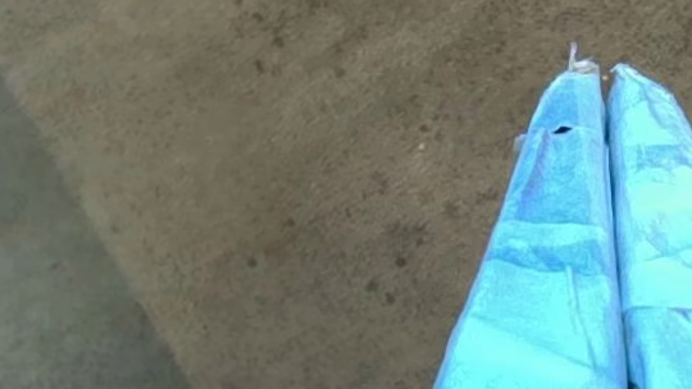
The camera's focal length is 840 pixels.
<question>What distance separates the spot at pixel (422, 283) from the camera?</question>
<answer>approximately 56.8 cm</answer>
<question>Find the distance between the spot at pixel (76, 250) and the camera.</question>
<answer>approximately 61.6 cm</answer>
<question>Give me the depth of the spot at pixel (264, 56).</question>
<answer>approximately 56.4 cm</answer>
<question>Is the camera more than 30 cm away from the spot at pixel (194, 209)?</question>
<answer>yes</answer>
